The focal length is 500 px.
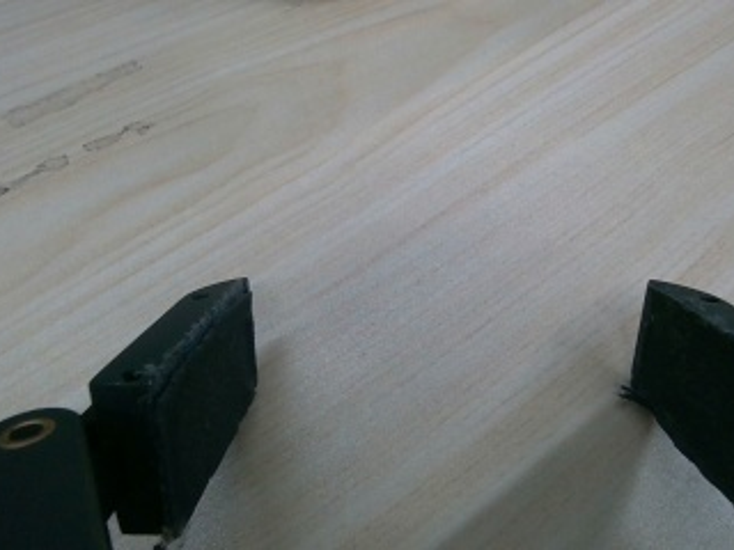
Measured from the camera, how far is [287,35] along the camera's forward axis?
0.547 feet

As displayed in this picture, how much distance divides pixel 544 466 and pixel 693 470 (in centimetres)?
3.0

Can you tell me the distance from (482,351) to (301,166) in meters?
0.071

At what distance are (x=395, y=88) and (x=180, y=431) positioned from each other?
0.393 feet

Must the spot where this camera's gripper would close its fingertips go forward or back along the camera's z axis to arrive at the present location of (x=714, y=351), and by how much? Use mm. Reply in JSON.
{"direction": "back", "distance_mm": 43}

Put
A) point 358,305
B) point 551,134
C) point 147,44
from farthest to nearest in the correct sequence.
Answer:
1. point 147,44
2. point 551,134
3. point 358,305

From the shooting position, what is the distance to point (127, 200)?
13.8 cm

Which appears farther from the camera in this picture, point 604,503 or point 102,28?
point 102,28

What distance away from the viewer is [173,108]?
0.504 ft

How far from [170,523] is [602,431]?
8.2cm

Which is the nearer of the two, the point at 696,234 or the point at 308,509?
the point at 308,509

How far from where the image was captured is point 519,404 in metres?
0.105

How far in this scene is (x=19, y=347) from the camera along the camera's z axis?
11.9 centimetres

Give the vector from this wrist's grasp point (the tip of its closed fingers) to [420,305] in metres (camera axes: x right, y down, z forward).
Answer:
(-0.005, 0.000, 0.005)

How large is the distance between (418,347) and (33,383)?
0.086m

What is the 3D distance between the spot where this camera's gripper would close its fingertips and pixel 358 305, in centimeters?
2.0

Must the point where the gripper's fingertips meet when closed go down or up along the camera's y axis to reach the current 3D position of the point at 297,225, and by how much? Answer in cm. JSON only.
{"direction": "up", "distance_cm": 2.0}

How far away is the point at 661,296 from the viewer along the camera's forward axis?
0.080 meters

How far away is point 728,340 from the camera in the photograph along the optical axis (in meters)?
0.067

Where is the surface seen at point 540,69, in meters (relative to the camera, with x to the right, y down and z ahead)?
(0.055, -0.065, 0.152)

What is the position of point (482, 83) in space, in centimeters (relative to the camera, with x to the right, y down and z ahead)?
(3.6, -5.9, 15.1)

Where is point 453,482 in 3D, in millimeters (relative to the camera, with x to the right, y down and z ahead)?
(17, 42, 99)

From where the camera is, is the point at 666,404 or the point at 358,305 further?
the point at 358,305

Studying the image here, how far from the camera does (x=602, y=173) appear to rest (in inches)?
5.19

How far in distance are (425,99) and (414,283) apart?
0.204 feet

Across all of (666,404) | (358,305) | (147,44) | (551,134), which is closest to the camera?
(666,404)

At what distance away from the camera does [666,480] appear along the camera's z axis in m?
0.095
